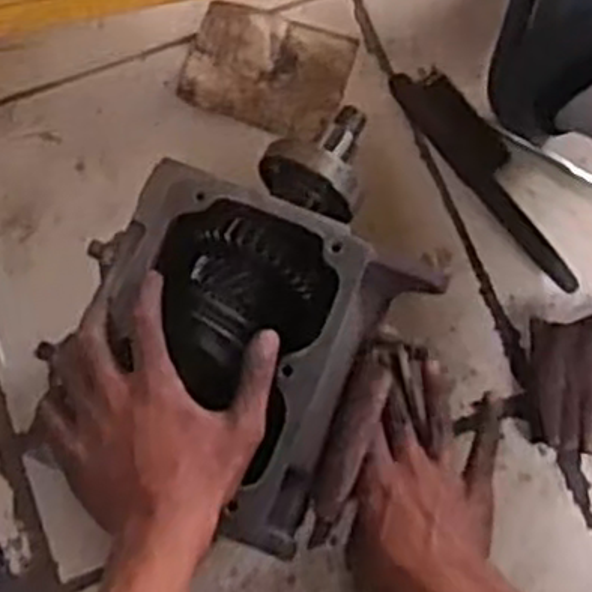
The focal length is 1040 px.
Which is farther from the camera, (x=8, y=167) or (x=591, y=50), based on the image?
(x=8, y=167)

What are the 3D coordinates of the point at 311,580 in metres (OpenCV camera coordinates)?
(0.013, 0.219, 0.825)

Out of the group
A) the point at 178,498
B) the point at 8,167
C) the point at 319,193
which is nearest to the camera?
the point at 178,498

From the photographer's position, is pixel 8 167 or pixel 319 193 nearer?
pixel 319 193

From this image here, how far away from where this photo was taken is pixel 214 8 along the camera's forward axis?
0.911 metres

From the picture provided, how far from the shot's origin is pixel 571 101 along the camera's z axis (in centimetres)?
81.9

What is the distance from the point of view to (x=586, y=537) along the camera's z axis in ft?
2.722

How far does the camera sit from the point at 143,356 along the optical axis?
1.978 feet

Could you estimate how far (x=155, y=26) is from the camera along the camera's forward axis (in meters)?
0.912

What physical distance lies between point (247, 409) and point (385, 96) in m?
0.395

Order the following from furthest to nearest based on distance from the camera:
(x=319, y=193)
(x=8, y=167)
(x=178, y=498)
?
(x=8, y=167) → (x=319, y=193) → (x=178, y=498)

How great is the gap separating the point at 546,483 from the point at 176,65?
473 mm

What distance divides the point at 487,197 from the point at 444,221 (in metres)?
0.044

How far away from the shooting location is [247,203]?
66.0 cm

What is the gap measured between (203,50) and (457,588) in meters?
0.531

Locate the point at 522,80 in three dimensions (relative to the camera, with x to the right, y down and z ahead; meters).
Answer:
(0.187, -0.178, 0.833)

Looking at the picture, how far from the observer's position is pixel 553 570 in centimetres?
82.7

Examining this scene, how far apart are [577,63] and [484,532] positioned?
38.2 cm

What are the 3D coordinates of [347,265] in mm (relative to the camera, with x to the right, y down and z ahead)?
(33, -20, 658)

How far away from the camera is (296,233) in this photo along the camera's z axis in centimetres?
68.8

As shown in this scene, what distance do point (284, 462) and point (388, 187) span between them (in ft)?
1.099

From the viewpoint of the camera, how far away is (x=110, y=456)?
1.972ft
